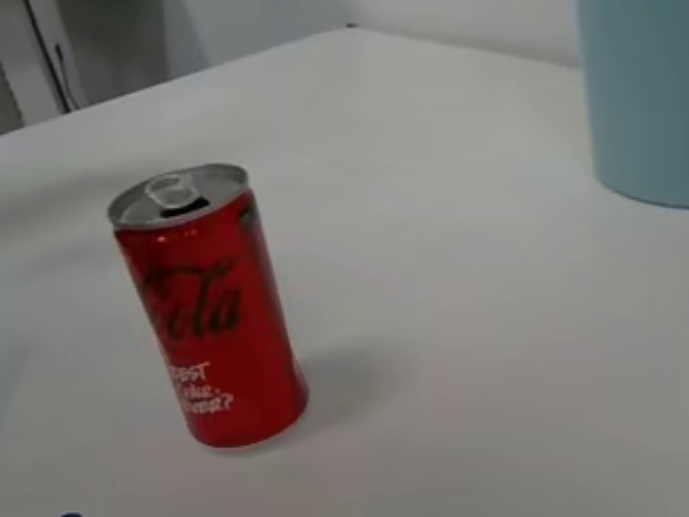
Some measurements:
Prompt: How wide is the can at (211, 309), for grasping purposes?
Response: ~4.7 centimeters

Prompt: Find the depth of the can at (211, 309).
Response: ~29.4 centimeters

